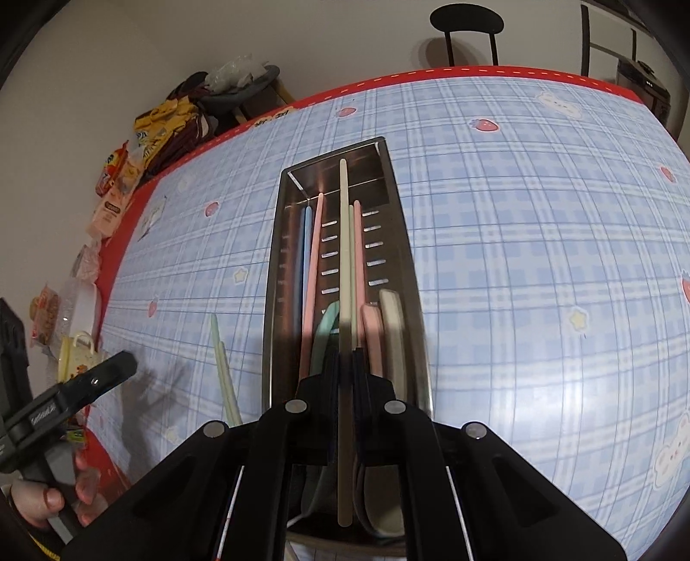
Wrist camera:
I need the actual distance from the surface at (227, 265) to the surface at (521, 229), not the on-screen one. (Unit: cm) 27.1
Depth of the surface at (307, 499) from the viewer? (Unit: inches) 5.1
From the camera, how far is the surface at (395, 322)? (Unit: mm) 143
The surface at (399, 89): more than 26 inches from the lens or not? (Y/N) N
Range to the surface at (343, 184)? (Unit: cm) 17.8
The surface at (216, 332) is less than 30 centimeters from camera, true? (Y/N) Y
